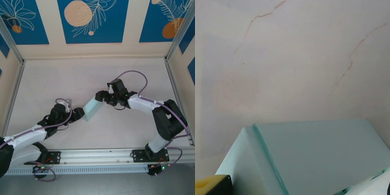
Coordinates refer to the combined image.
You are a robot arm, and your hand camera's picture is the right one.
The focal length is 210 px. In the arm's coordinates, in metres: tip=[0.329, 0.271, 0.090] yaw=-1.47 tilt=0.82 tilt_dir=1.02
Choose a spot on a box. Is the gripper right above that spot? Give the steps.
Box: at (320, 159)
Going straight down, the gripper lands at: (311, 185)
Gap right in the picture ≈ 0.002 m
Gap up in the picture ≈ 0.012 m
Picture right, in the arm's axes = (cos(yaw), sin(yaw)) = (cos(-1.47), sin(-1.47)) = (0.101, -0.995)
Picture up, in the arm's axes = (-sin(yaw), cos(yaw)) = (0.995, 0.101)
Move = gap right × picture right + gap up × picture up = 0.002 × (0.101, -0.995) + 0.012 × (0.995, 0.101) = (0.012, -0.001) m
Target = tip + move = (0.329, 0.271) + (0.012, -0.001) = (0.341, 0.270) m
Distance to move = √(0.012² + (-0.001)²) = 0.012 m
Lined up (within 0.02 m)? 0.012 < 0.02, so yes
